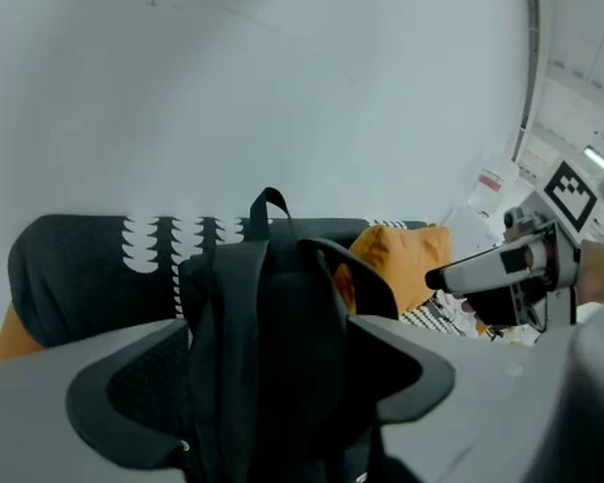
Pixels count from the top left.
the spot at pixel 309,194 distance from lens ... 0.424m
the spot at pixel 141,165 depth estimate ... 0.202m
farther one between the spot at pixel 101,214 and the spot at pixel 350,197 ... the spot at pixel 350,197
